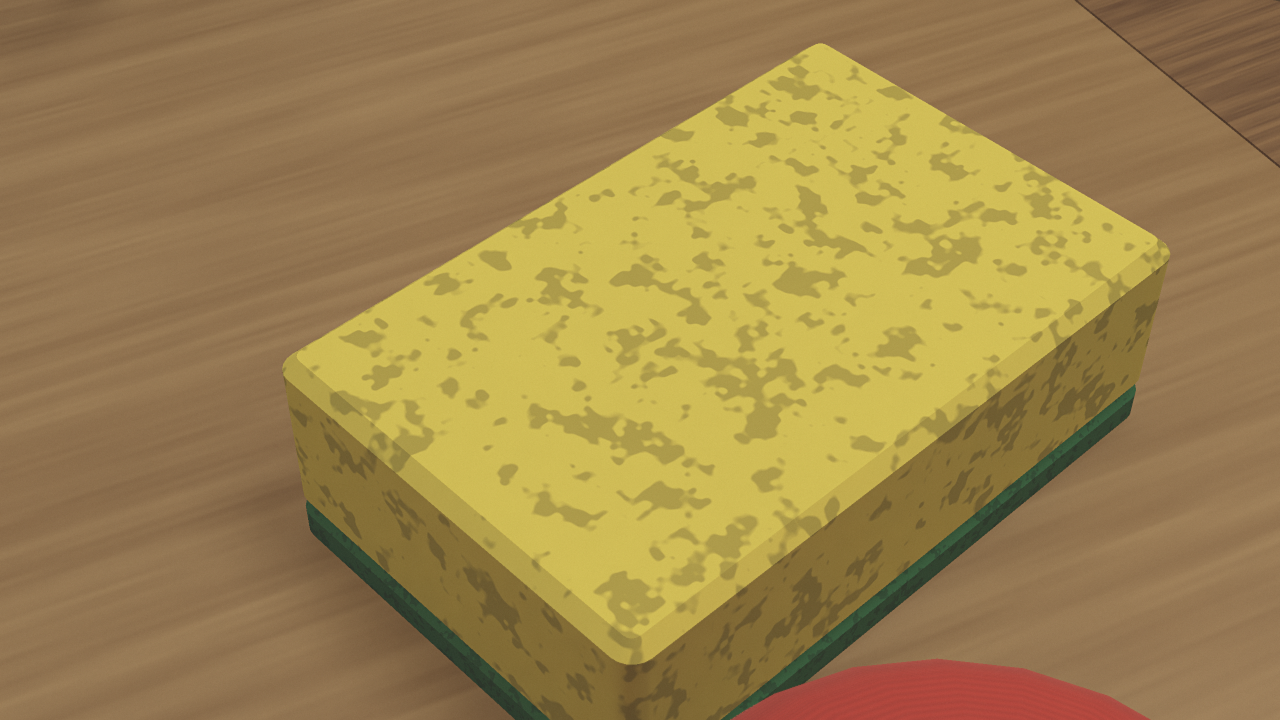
How far apart are the spot at pixel x=994, y=326 and the sponge @ x=722, y=398 in real space, point to point, in cm? A rough figure will do. 4 cm.
What's the depth to the sponge @ x=722, y=398, in cm? A rough figure will do. 24 cm.
Is distance camera to the spot at pixel x=630, y=639 smaller than 10 cm? No.
What's the z-distance of the spot at pixel x=371, y=352 from the camera, in cm? A rough figure will do. 25 cm.
how far between the spot at pixel x=677, y=148 and the spot at pixel x=630, y=639
Measure in cm. A rough figure will do. 9 cm.
